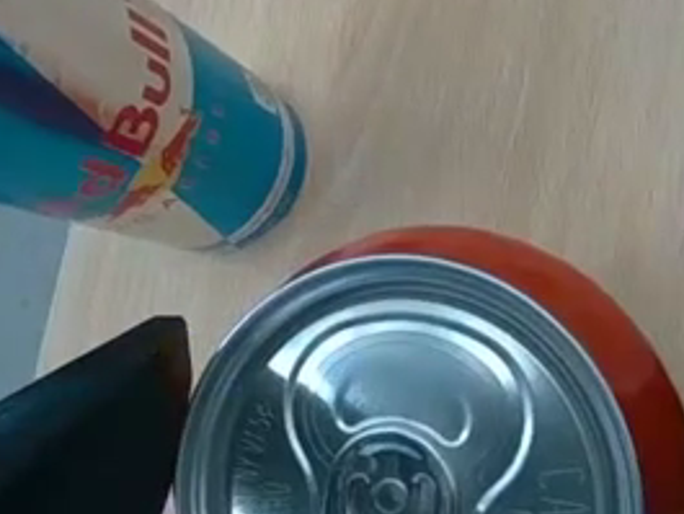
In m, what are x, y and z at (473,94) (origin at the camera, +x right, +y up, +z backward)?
(0.035, 0.043, -0.218)

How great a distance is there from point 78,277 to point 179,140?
10.0 cm

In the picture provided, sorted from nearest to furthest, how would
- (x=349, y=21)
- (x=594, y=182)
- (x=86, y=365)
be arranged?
1. (x=86, y=365)
2. (x=594, y=182)
3. (x=349, y=21)

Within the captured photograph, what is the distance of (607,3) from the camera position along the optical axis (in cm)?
20.8

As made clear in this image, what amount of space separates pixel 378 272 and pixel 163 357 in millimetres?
27

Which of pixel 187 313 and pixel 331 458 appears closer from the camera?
pixel 331 458

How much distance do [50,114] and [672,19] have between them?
5.90 inches

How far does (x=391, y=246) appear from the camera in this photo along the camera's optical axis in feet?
0.308

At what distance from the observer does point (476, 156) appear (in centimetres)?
21.5

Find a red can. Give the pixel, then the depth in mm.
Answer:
(432, 461), 89 mm

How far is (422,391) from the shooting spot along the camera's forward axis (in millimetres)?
90

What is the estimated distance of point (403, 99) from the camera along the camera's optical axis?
224 millimetres

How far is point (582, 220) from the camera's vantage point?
8.06 inches

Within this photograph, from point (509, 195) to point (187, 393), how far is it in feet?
0.415

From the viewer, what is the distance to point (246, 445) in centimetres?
9.7

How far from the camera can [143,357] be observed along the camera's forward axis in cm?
9.2

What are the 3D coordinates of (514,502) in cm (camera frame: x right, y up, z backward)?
(1.8, -2.5, -8.6)

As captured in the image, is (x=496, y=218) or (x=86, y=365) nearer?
(x=86, y=365)
